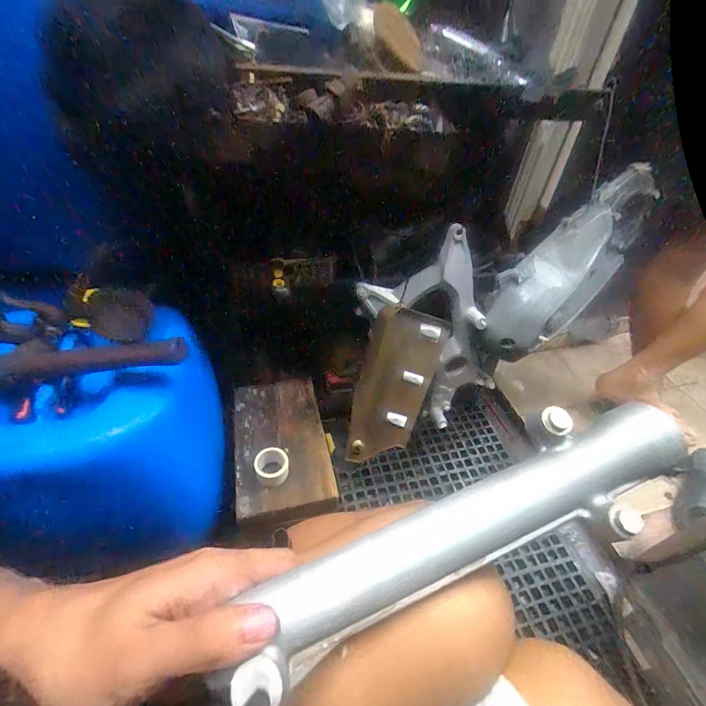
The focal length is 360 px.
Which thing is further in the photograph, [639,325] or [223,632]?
[639,325]

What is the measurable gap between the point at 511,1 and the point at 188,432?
2.873 feet

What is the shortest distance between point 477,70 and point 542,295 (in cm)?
36.8

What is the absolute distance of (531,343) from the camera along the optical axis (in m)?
0.680

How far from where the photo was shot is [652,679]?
63.1 centimetres

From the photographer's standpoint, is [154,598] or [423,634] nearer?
[154,598]

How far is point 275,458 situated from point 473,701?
0.458 metres

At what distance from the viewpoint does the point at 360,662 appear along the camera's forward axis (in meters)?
0.193

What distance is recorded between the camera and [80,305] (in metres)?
0.470

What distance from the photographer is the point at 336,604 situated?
18.4 cm

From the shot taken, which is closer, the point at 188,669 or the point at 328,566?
the point at 188,669

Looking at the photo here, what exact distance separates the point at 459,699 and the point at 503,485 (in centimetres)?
12.1

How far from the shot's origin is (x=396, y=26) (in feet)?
1.978

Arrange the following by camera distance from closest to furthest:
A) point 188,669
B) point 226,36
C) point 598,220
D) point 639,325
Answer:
point 188,669
point 226,36
point 598,220
point 639,325

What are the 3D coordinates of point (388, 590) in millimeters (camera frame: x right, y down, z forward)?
(19, 124, 188)

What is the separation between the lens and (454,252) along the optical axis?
0.640 meters

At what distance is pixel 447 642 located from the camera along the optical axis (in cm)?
20.0

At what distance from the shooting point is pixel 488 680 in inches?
8.11

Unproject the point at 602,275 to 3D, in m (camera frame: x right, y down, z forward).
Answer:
(0.485, -0.150, 0.702)

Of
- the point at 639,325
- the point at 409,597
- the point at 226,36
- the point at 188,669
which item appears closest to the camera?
the point at 188,669

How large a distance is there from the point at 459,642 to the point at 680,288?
0.936m

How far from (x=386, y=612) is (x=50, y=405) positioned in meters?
0.427

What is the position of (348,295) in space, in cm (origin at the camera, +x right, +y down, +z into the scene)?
(-0.9, -10.5, 65.4)
